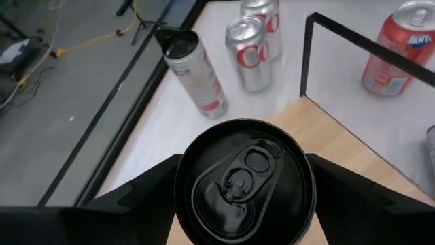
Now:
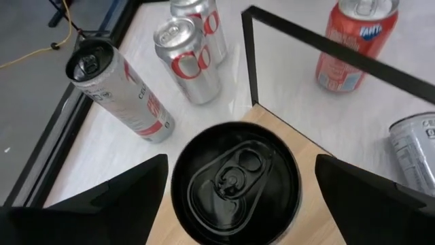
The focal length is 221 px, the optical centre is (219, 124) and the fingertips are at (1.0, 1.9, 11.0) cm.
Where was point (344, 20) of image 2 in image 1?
[396, 29]
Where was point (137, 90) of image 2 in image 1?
[208, 71]
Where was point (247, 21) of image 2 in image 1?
[308, 24]
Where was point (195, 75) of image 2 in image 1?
[254, 65]
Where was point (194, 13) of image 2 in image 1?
[260, 14]
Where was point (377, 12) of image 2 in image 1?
[428, 24]
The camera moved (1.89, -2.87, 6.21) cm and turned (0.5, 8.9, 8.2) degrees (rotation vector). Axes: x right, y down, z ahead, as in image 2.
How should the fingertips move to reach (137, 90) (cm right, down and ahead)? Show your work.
In image 1: (208, 71)
Lens distortion: small
Without the rotation = (208, 71) rotated by (-0.5, -8.9, -8.2) degrees = (166, 76)
Shift in x = 166 − 137 = 29 px
Pixels from centre = 166 − 219 = -53 px
Depth = (focal length × move right − pixels from centre × move ahead) / shift = (221 × 1.89 − (-53) × 6.21) / 29 = (417.69 − (-329.13)) / 29 = 746.82 / 29 = 25.8 cm
Right of the camera = (x − centre x) × depth / focal length = (137 − 219) × 25.8 / 221 = -9.6 cm
Down from the camera = (y − centre y) × depth / focal length = (90 − 124) × 25.8 / 221 = -4.0 cm
From the fingertips = (right, down, depth) − fingertips = (-9.6, -4.0, 25.8) − (1.0, 1.9, 11.0) = (-10.6, -5.9, 14.8) cm
If I closed now, would that point be between the fingertips? no
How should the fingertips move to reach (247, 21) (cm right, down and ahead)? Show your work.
In image 1: (308, 24)
Lens distortion: small
Without the rotation = (308, 24) rotated by (-0.5, -8.9, -8.2) degrees = (256, 22)
Shift in x = 256 − 247 = 9 px, too small to triangulate
Depth by eye ≈ 17.4 cm
Right of the camera = (x − centre x) × depth / focal length = (247 − 219) × 17.4 / 221 = 2.2 cm
Down from the camera = (y − centre y) × depth / focal length = (21 − 124) × 17.4 / 221 = -8.1 cm
From the fingertips = (right, down, depth) − fingertips = (2.2, -8.1, 17.4) − (1.0, 1.9, 11.0) = (1.2, -10.0, 6.4) cm
If I closed now, would that point be between the fingertips? no
